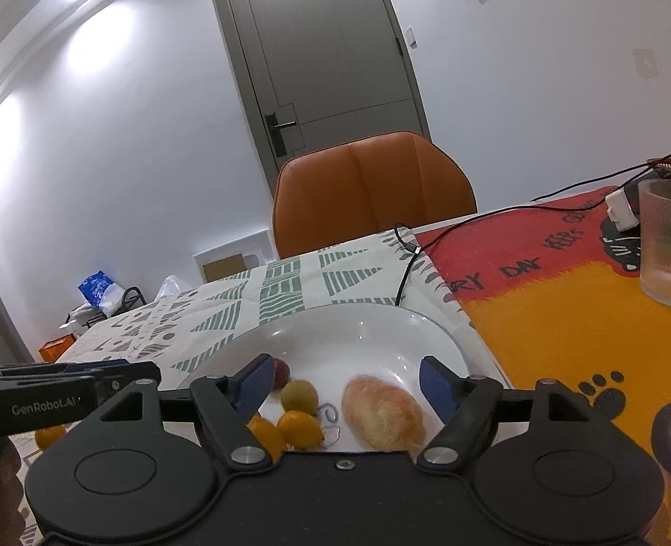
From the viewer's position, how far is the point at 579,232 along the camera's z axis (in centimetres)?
34.7

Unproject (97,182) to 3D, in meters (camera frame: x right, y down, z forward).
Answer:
(-1.414, -0.542, 1.522)

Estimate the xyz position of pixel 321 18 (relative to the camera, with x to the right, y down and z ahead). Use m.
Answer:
(-0.085, -1.309, 1.318)

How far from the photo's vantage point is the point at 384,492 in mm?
46

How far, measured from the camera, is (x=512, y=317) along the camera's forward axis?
250 mm

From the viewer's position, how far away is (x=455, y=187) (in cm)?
70.4

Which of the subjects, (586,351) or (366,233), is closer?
(586,351)

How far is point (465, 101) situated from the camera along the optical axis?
107.8cm

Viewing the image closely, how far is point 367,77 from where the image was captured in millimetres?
1452

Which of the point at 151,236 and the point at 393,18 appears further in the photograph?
the point at 151,236

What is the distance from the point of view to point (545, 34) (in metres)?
0.504

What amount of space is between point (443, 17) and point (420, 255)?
3.710ft

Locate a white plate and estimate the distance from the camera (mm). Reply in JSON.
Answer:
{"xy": [380, 325], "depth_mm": 240}

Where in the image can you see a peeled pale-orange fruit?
(382, 414)

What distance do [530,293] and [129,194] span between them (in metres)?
1.938

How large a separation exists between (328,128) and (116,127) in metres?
1.217

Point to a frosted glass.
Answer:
[664, 242]

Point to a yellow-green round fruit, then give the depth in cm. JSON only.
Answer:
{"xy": [297, 394], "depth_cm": 19.9}

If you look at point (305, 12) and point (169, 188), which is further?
point (169, 188)

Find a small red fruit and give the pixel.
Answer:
(282, 372)

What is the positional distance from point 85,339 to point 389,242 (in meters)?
0.591

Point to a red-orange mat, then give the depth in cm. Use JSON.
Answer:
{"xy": [556, 300], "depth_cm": 24.9}

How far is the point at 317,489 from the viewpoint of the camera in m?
0.047
